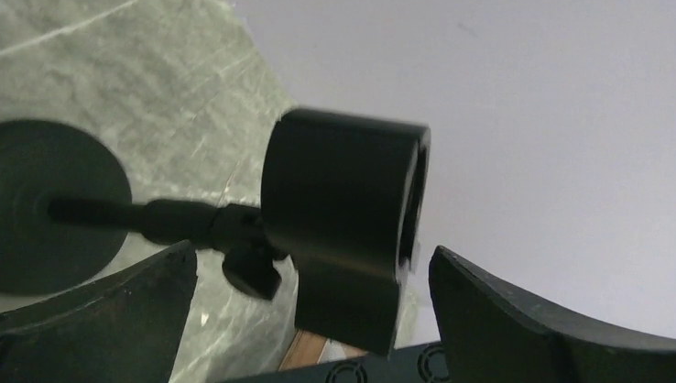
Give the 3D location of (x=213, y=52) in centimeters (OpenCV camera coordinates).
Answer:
(-11.6, -13.0, 37.1)

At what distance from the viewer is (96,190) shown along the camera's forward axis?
0.257m

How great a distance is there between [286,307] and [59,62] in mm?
356

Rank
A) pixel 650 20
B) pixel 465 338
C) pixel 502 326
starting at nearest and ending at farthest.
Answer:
pixel 502 326 < pixel 465 338 < pixel 650 20

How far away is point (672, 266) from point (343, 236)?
731 millimetres

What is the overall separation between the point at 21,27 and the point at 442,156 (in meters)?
0.439

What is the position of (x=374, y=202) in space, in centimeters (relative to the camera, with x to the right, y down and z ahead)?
(0.9, 0.3, 10.3)

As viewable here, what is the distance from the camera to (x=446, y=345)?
4.94 inches

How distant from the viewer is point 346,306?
14.7cm

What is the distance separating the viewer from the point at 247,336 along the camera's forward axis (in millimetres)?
431

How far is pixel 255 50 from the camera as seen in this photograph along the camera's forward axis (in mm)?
426

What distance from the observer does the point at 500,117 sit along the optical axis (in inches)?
17.36

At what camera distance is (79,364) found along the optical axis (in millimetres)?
76

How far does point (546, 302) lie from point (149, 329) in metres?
0.102

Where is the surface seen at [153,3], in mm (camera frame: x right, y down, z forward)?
(-146, -149, 312)

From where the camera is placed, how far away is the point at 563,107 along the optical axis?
0.407 meters

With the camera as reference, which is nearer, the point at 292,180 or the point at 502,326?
the point at 502,326

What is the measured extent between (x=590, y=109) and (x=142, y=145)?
1.377 ft

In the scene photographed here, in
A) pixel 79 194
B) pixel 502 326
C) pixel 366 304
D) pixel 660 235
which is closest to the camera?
pixel 502 326

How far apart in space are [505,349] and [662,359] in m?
0.042

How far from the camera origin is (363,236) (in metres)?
0.108

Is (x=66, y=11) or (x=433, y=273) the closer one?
(x=433, y=273)

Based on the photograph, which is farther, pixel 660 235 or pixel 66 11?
pixel 660 235
